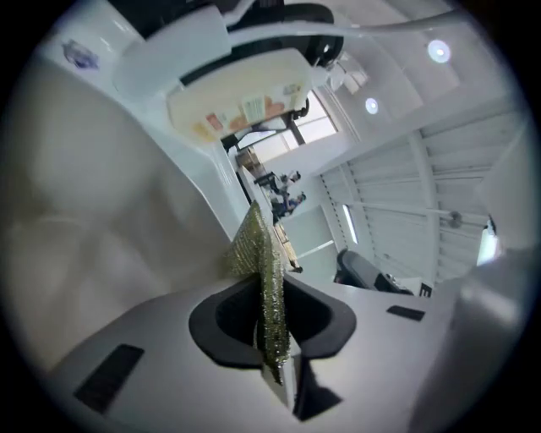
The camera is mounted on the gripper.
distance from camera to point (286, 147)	451.4 cm
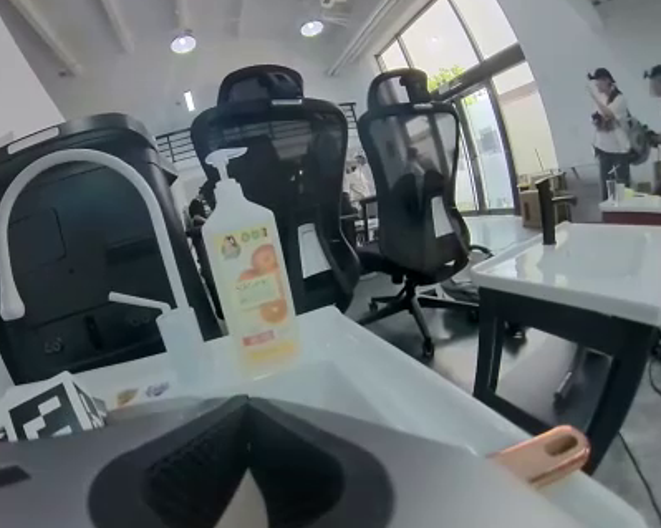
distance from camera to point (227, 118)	56.2 cm
